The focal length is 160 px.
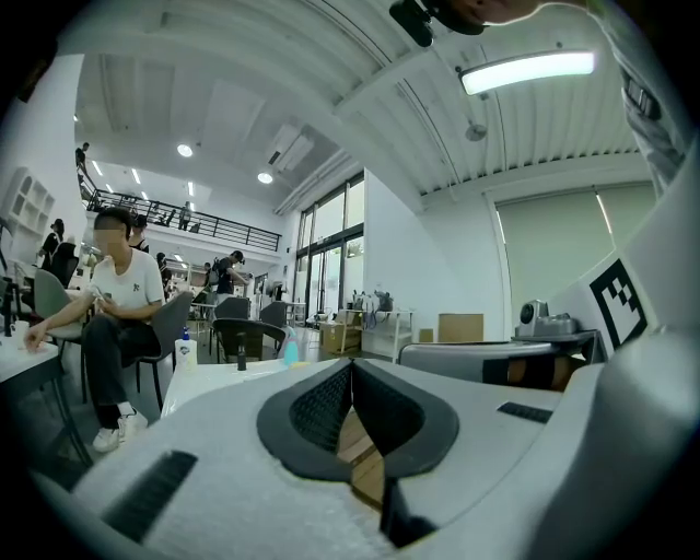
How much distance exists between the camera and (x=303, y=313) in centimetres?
500.0

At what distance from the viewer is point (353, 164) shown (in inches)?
153.20

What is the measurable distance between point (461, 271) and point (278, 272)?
233.67 inches

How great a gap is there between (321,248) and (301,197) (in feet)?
7.39

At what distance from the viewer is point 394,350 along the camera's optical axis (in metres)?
1.86

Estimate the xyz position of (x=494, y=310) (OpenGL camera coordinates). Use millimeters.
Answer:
(1825, -431, -1662)

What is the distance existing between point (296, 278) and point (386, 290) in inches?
149.32

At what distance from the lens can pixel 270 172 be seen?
4.86 m

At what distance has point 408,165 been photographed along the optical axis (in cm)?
189.7

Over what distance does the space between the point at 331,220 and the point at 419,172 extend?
10.515ft

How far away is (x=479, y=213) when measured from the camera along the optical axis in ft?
6.31

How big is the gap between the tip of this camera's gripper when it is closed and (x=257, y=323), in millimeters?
1013

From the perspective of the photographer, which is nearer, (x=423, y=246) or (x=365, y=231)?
(x=423, y=246)

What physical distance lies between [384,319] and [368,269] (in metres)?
1.10

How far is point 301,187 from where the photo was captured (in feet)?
16.55

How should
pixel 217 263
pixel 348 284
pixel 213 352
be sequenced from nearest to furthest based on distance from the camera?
pixel 213 352 → pixel 217 263 → pixel 348 284

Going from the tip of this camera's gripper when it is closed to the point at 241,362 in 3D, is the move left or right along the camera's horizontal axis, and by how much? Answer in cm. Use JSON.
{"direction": "left", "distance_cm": 50.7}

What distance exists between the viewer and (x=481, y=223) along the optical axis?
1.90 m

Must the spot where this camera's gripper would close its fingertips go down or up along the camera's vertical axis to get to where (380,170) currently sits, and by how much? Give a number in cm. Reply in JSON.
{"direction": "up", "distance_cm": 130.7}

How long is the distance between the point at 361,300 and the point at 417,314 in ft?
2.96

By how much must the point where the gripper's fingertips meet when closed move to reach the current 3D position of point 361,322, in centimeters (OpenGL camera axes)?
(20.0, -75.2, -269.7)

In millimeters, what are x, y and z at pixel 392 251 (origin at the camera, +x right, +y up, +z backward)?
(758, 443, -2871)

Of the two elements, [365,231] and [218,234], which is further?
[218,234]

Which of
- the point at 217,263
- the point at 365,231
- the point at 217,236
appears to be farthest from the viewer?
the point at 217,236

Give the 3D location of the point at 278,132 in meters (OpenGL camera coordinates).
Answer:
(-1.890, 3.811, -3.380)

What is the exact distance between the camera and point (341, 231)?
4285mm

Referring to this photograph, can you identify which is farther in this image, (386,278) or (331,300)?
(331,300)
